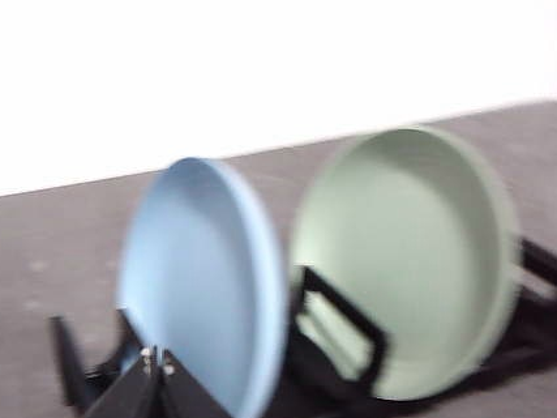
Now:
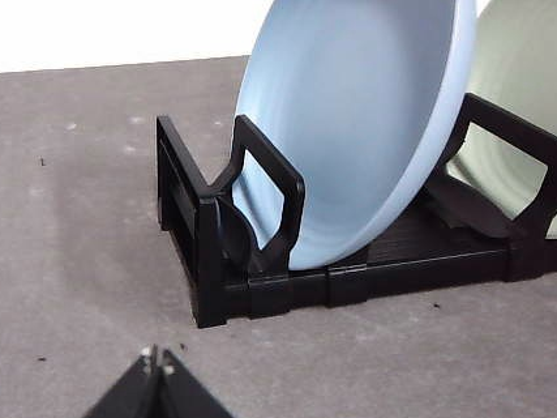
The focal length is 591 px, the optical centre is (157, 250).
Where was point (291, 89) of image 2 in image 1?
[164, 275]
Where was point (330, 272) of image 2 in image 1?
out of view
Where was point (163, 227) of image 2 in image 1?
[68, 405]
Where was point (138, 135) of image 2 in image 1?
[41, 285]
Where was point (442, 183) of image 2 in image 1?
[296, 336]
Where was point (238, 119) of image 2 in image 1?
[120, 312]
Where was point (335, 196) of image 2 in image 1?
hidden
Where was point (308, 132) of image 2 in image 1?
[180, 318]
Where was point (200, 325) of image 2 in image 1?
out of view
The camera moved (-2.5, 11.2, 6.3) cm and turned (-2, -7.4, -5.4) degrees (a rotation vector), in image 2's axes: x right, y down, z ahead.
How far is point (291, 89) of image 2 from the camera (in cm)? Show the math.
Same point in image 1: (164, 275)
Lens distortion: small
With the camera's turn undone = (164, 275) rotated by (2, 7.4, 5.4) degrees = (239, 259)
Shift in y = 259 - 89 = 170 px
Pixels from centre = 259 - 250 = 9 px
Depth = (focal length · move down - pixels from centre · move ahead) / shift = (591 · 11.2 - 9 · 6.3) / 170 = (6619.2 - 56.7) / 170 = 6562.5 / 170 = 38.6 cm
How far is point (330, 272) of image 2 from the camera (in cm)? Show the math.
Same point in image 1: out of view, so can't triangulate
Depth ≈ 32.3 cm
